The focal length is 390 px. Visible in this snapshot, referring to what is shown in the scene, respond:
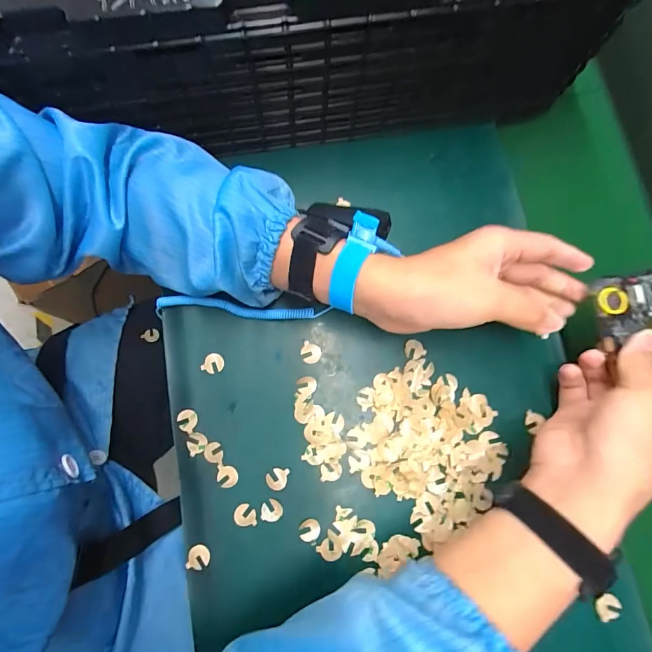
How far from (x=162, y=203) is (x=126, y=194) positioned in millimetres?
29

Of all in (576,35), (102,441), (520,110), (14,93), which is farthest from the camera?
(102,441)

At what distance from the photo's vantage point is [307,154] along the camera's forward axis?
0.393 meters

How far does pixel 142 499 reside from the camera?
458 millimetres

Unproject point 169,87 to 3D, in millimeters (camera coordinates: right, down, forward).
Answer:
(-121, -183, 290)

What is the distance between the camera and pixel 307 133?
37.2 centimetres

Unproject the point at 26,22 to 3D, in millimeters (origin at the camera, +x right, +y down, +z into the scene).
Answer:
(-187, -189, 231)

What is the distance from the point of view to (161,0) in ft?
0.773

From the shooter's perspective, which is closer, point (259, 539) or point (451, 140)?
point (259, 539)

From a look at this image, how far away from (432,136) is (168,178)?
0.838 feet

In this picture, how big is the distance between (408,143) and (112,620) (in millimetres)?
573

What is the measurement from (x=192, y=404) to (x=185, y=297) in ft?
0.315

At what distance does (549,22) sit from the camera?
29.0cm

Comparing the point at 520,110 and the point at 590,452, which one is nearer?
the point at 590,452

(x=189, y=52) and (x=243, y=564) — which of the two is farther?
(x=243, y=564)

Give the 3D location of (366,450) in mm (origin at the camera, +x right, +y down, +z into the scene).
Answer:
(34, 108, 341)

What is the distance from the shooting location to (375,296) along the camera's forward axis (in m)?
0.282

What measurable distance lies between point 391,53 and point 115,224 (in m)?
0.251

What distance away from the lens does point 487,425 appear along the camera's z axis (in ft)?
1.145

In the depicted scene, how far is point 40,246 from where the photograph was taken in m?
0.276

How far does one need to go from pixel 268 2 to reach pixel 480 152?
0.242 m

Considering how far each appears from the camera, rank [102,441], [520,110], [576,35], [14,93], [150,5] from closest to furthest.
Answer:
1. [150,5]
2. [14,93]
3. [576,35]
4. [520,110]
5. [102,441]

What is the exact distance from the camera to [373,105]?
35.2 cm
